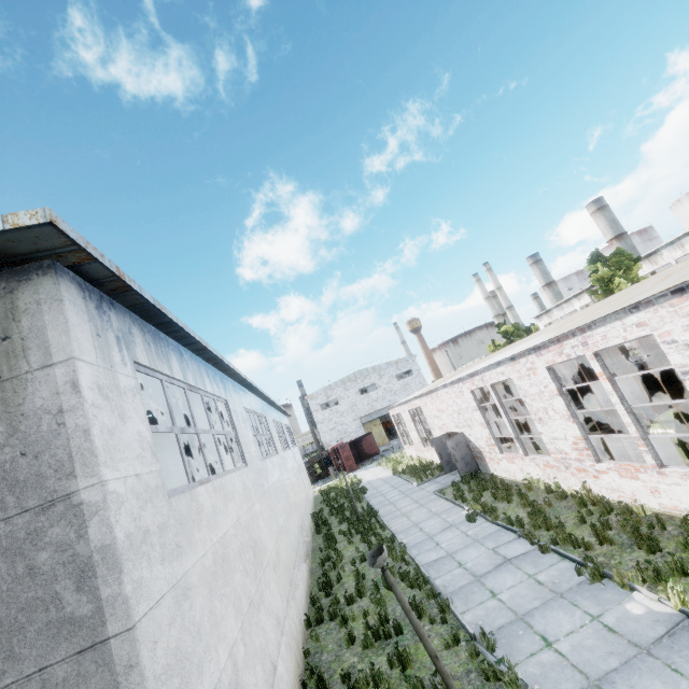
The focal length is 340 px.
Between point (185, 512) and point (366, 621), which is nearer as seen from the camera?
point (185, 512)

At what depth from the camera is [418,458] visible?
93.9 ft

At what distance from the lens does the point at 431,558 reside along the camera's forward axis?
11156 mm

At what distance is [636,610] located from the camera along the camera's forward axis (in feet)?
20.0

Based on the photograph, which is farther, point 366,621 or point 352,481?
point 352,481

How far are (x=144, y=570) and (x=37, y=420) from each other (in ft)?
6.39

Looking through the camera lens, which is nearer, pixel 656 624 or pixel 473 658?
pixel 656 624

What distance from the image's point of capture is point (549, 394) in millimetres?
11305

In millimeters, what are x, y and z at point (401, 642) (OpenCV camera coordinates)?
(1289, 6791, 7859)

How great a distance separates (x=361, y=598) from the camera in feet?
34.2

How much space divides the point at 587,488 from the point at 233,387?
40.1ft

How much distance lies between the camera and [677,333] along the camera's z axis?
7.02 m

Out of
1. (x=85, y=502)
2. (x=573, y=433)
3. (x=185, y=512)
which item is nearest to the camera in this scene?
(x=85, y=502)

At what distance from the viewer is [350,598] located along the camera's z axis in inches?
409

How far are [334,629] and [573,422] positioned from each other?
924 cm

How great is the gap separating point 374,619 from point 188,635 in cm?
648

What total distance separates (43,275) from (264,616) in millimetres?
7095

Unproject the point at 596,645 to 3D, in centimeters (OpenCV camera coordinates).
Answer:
(427, 509, 582)

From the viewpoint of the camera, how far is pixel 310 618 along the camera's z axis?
10.5 meters

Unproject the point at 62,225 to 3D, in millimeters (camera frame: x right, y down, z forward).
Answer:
(-3071, -1298, 3758)

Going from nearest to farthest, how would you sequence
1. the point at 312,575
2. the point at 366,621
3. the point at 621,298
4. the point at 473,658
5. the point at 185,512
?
the point at 185,512, the point at 473,658, the point at 366,621, the point at 621,298, the point at 312,575

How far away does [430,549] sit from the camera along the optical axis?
11820mm

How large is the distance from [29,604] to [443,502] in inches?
626
